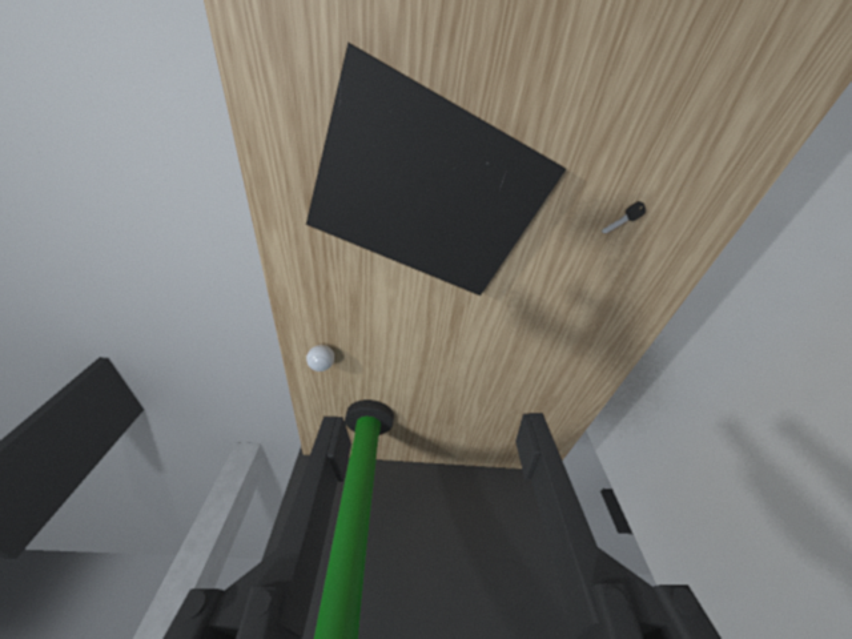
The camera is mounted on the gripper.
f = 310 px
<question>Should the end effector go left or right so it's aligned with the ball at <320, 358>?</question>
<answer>Left.</answer>
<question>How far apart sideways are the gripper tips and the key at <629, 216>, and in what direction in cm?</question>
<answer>Right: 23.1 cm.</answer>
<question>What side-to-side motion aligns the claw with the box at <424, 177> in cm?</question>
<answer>Left: 0.4 cm.</answer>
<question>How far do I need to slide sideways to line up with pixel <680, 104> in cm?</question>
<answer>Right: 24.0 cm.</answer>
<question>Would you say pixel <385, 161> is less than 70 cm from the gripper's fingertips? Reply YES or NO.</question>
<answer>YES.</answer>
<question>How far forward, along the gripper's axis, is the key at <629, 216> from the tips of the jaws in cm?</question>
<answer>28.6 cm.</answer>
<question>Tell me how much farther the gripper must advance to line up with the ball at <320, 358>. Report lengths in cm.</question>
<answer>25.5 cm.</answer>
